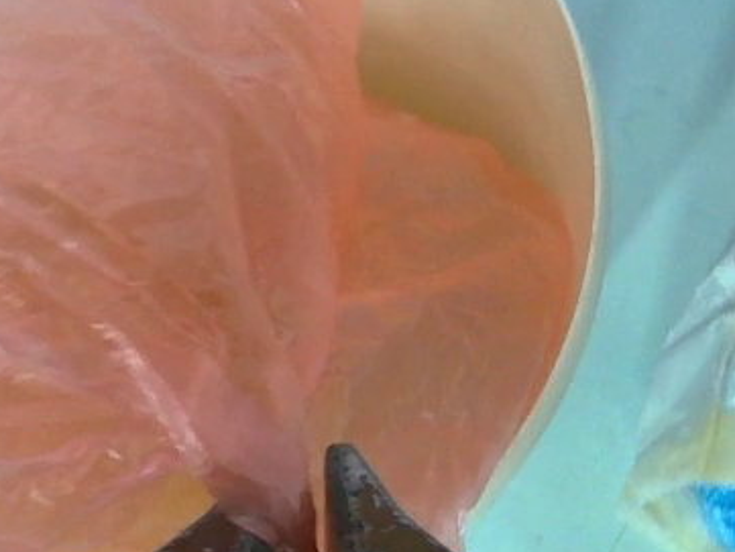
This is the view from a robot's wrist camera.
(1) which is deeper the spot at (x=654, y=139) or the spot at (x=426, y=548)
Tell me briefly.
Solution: The spot at (x=654, y=139) is deeper.
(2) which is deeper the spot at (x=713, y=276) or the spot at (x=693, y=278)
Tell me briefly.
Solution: The spot at (x=693, y=278) is deeper.
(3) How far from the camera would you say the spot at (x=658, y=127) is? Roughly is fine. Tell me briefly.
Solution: Somewhere near 46 cm.
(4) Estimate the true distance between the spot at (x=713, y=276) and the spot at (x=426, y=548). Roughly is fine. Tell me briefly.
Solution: 25 cm or so.
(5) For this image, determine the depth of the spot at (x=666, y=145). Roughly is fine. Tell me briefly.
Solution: Approximately 46 cm.
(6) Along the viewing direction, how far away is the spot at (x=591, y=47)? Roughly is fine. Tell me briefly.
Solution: Approximately 47 cm.
